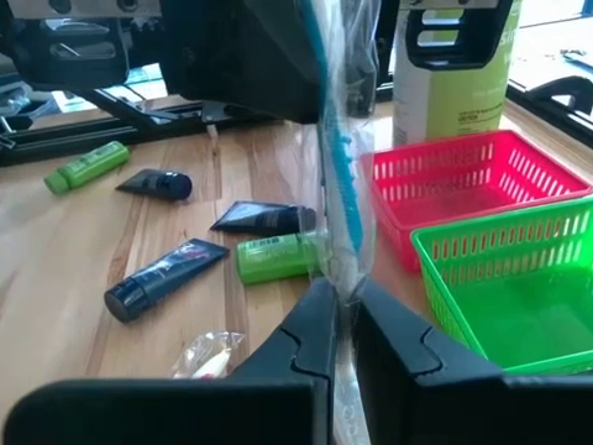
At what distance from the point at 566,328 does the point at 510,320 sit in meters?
0.033

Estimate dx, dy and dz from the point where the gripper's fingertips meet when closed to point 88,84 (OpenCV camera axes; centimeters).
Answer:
(-8.8, -6.8, 3.7)

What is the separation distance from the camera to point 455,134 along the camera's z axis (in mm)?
363

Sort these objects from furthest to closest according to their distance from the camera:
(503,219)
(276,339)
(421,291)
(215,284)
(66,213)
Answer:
(66,213), (215,284), (421,291), (503,219), (276,339)

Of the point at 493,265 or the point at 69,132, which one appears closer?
the point at 493,265

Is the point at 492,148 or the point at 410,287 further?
the point at 492,148

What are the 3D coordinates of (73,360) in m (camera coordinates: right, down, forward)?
(-0.156, 0.096, 0.283)

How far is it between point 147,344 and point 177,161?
278mm

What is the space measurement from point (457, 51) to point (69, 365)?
30.4cm

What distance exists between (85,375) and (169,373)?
5.9 cm

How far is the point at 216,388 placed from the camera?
3.5 cm

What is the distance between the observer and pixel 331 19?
7.4cm

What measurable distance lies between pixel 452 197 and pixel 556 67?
309.0cm

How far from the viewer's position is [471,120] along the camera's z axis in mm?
355

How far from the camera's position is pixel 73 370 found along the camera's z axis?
27.7 cm

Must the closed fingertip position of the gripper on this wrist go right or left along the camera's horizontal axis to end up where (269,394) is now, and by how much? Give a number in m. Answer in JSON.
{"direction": "left", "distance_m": 0.016}

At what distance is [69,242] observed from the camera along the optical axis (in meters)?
0.396

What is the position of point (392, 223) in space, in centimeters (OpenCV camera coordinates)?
(6.7, 0.0, 27.9)

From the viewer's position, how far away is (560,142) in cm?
44.3

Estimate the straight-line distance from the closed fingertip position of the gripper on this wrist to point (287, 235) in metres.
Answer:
0.222

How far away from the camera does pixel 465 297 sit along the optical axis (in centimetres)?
28.2

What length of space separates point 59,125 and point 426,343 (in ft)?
2.312

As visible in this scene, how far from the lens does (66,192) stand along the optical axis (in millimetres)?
475

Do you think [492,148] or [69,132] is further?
[69,132]

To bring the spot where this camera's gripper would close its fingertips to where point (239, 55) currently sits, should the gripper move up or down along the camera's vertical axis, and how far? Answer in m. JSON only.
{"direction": "up", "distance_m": 0.063}

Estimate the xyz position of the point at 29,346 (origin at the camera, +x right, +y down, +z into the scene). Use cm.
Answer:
(-19.6, 9.1, 29.7)

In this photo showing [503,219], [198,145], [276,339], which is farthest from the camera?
[198,145]
